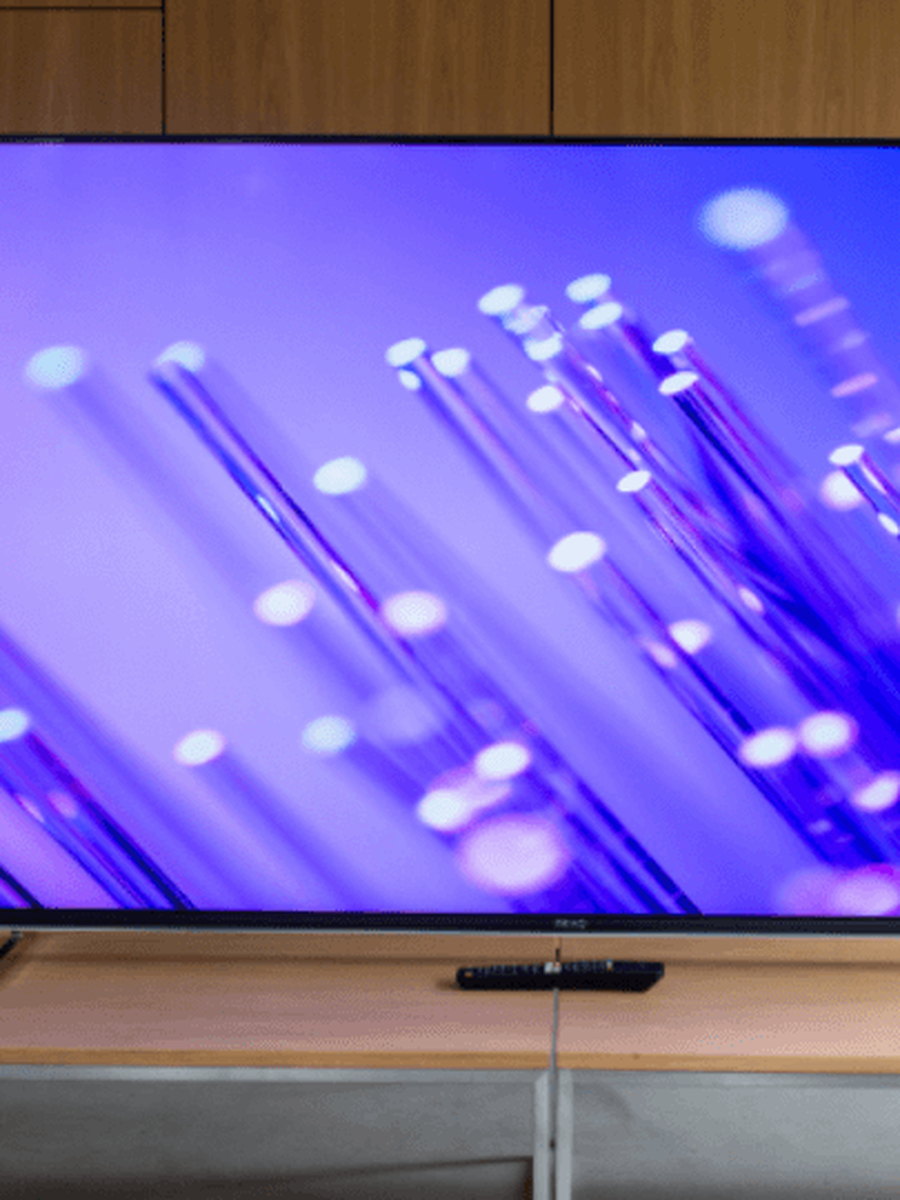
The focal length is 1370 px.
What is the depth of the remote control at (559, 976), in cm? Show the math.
Opposite edges: (454, 975), (662, 976)
Real size across the view ≈ 29.3 cm
Size in the image = √((662 - 454)² + (976 - 975)²) = 208 px
Depth = focal length × real size / size in the image = 1370 × 29.3 / 208 = 193.0 cm
